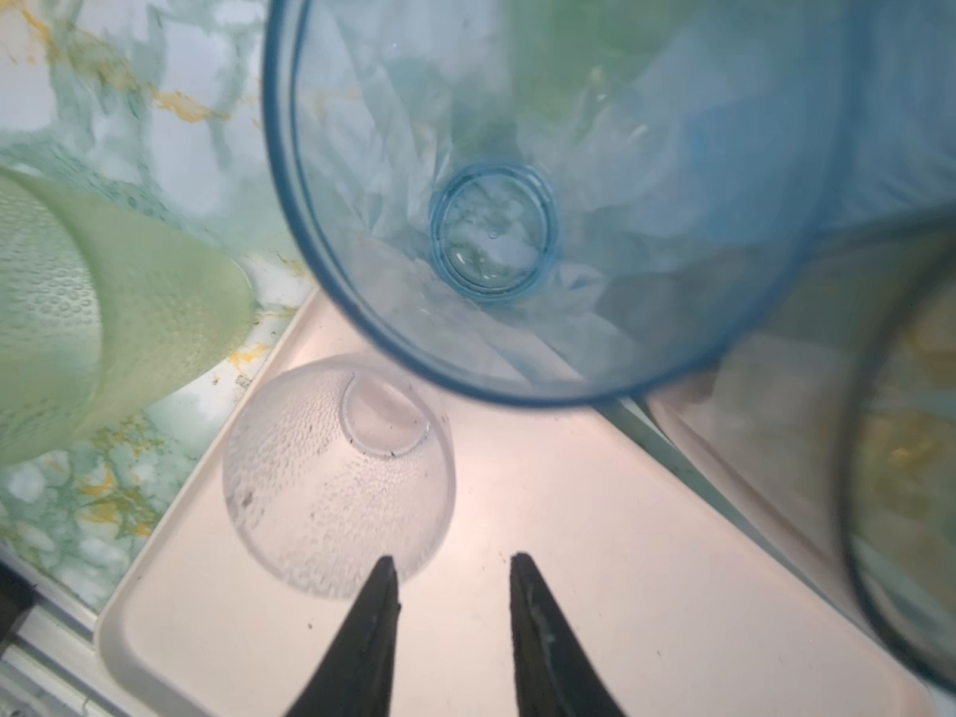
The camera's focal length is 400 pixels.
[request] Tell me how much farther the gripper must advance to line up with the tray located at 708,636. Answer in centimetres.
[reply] 6.3 centimetres
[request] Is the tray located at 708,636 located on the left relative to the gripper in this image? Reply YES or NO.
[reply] NO
